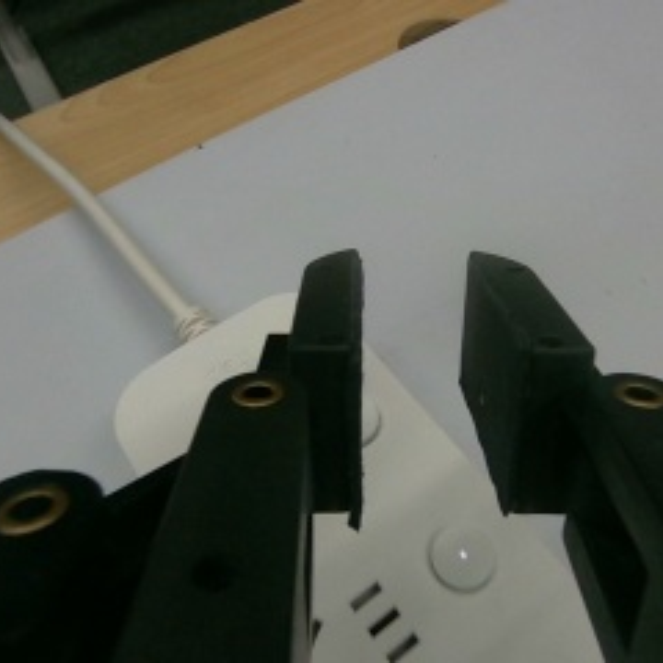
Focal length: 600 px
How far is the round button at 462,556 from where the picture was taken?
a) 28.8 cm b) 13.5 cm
b
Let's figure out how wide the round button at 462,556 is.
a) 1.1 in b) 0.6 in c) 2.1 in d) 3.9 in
b
